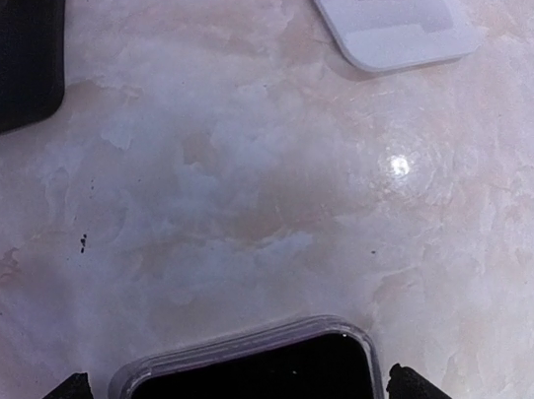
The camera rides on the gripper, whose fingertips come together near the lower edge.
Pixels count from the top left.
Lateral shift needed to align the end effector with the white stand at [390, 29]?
2.1 inches right or so.
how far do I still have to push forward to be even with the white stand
Roughly 2.3 inches.
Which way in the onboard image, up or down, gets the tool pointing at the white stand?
Camera frame says up.
